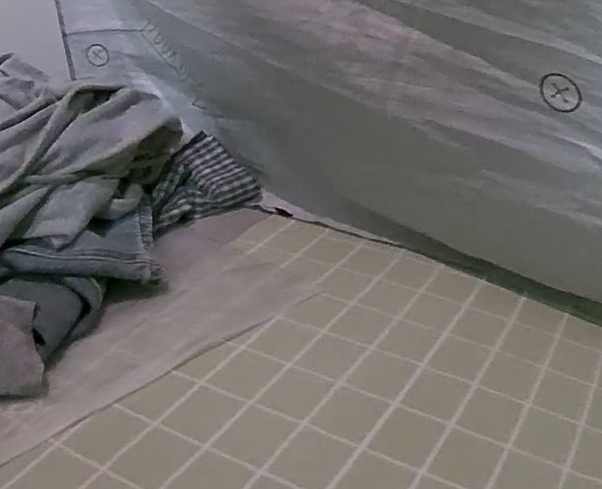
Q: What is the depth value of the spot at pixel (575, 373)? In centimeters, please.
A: 40.7 cm
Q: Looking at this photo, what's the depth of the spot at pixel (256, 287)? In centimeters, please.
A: 49.2 cm
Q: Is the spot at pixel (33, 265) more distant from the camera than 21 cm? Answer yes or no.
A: yes
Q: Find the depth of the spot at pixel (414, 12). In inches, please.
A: 17.2 in
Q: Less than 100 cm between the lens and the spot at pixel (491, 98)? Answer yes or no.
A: yes
